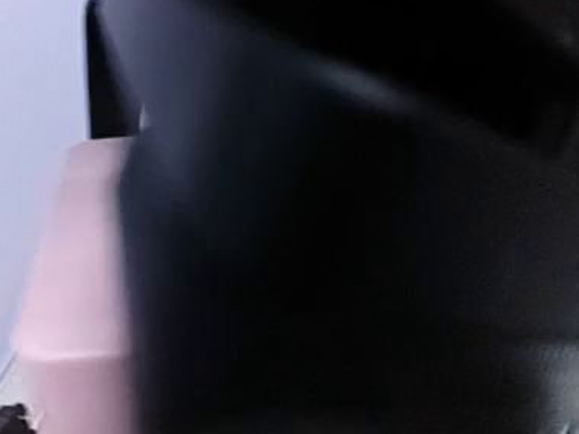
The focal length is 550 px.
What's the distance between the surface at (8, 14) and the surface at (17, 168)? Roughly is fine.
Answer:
19 centimeters
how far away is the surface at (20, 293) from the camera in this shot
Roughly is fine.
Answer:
63 centimeters
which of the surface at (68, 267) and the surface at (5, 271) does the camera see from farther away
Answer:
the surface at (5, 271)
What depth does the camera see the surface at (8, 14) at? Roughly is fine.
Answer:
57 centimeters
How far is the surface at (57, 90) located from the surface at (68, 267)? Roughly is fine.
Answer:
65 centimeters
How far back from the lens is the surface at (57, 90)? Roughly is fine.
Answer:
64 centimeters
